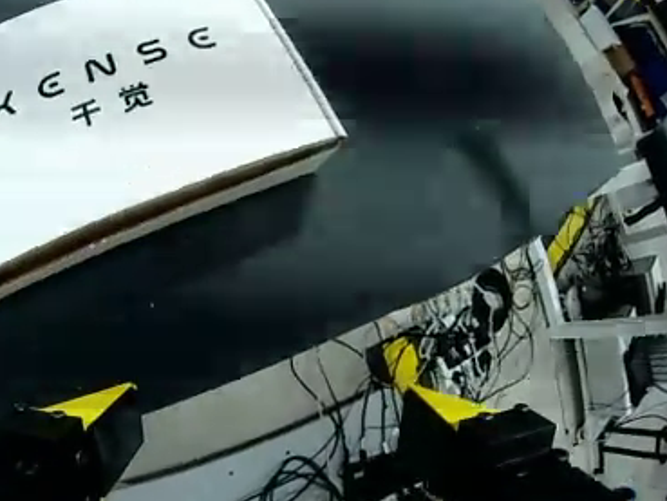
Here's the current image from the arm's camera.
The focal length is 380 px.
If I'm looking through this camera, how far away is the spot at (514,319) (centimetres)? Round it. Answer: 132 cm
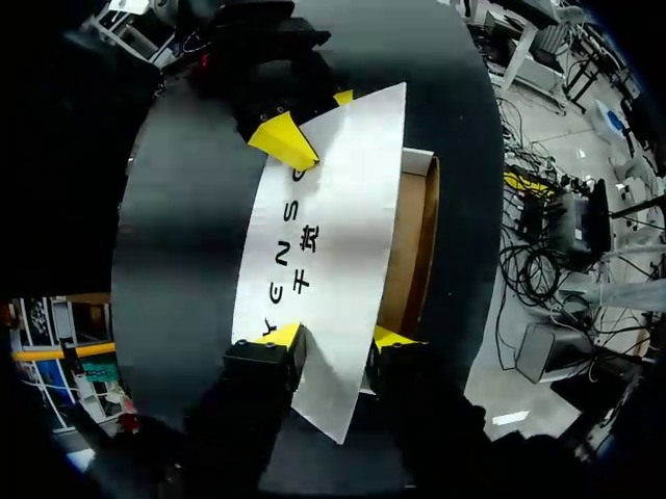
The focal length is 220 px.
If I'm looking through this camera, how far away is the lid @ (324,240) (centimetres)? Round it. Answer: 11 cm
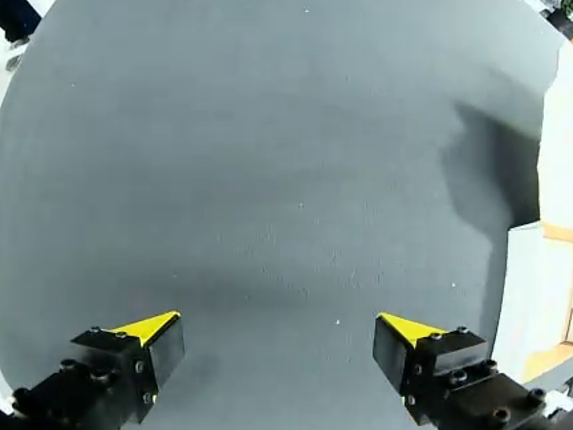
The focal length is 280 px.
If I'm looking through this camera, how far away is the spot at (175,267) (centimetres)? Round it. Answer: 17 cm
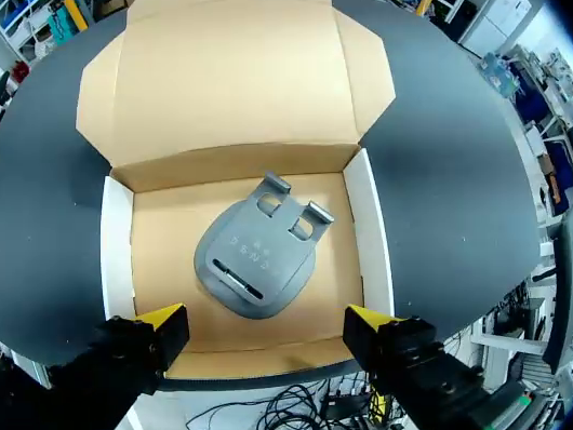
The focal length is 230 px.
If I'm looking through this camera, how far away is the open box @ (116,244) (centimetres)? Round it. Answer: 14 cm
